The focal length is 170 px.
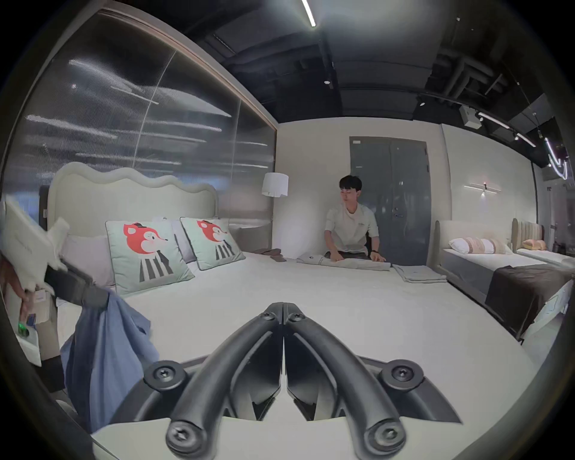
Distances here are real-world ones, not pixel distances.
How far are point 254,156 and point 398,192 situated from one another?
2.36 metres

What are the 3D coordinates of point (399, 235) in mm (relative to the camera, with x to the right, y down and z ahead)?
(1815, 79, 2386)

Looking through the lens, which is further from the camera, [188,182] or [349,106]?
[349,106]

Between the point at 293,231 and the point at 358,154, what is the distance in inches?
68.88

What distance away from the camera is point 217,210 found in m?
1.69

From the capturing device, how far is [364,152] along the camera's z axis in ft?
8.16

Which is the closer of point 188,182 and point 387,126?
point 188,182

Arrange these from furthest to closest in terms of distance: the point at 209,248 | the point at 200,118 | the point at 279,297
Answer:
the point at 200,118 > the point at 209,248 > the point at 279,297

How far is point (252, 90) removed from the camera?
2895 millimetres

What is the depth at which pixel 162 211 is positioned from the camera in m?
1.06

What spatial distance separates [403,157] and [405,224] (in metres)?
1.13

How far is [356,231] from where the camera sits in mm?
1448

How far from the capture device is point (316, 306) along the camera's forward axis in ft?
1.96

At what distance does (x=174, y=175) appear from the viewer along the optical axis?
1193 millimetres

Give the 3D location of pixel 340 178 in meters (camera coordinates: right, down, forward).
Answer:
(0.876, -0.873, 2.654)

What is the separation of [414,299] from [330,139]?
2833 millimetres

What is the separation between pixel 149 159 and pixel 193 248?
79.7 cm

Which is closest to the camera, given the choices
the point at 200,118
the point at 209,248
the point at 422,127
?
the point at 209,248

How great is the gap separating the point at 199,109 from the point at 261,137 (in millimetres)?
1373

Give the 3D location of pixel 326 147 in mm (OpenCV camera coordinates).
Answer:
(677, -1463, 2700)

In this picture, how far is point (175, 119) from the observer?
109.2 centimetres

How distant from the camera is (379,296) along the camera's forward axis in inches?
25.37

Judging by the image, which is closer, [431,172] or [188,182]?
[188,182]
